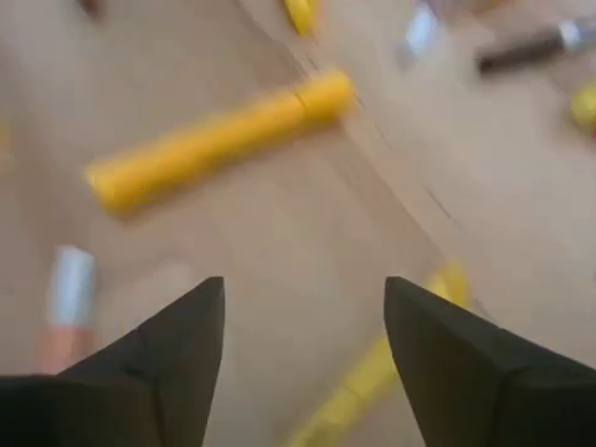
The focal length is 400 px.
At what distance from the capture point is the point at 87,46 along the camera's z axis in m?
0.198

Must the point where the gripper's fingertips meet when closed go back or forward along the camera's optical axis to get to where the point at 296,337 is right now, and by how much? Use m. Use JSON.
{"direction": "forward", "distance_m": 0.036}

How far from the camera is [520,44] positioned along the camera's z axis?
21.3cm

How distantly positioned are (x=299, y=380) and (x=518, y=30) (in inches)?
8.62

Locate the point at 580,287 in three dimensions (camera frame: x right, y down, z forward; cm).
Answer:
(11.0, 2.5, 16.4)

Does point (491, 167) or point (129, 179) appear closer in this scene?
point (129, 179)

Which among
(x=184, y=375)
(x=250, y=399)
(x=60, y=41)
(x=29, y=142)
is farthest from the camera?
(x=60, y=41)

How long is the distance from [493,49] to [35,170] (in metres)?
0.233

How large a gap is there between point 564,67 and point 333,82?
0.129 meters

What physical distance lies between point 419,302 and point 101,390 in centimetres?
6.9

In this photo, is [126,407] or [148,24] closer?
[126,407]

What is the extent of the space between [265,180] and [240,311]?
0.187ft

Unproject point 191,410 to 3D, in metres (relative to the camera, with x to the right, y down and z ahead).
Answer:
(-0.020, 0.035, 0.074)

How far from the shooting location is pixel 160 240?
15.7 cm

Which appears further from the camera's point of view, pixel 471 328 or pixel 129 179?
pixel 129 179

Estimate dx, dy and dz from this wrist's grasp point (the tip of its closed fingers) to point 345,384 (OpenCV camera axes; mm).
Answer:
(13, 35, 29)

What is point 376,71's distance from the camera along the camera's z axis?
20.6 centimetres

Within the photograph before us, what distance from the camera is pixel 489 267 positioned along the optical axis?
6.47 inches

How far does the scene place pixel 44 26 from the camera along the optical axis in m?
0.202

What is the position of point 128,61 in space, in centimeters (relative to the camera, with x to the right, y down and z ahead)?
(-8.5, -8.1, 19.6)

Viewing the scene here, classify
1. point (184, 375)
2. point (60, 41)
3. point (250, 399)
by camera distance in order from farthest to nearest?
point (60, 41) → point (250, 399) → point (184, 375)

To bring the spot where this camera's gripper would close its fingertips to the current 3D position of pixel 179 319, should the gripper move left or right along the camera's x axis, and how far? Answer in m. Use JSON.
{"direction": "left", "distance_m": 0.026}

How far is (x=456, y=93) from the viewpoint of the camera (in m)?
0.204

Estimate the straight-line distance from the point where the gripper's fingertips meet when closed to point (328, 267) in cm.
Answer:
4.9

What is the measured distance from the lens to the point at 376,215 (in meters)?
0.170

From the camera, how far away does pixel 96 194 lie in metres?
0.162

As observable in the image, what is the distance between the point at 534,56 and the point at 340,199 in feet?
0.434
